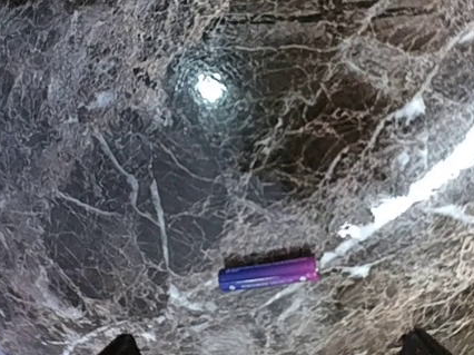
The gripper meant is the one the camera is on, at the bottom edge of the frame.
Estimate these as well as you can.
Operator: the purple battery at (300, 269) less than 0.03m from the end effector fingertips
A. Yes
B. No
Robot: B. No
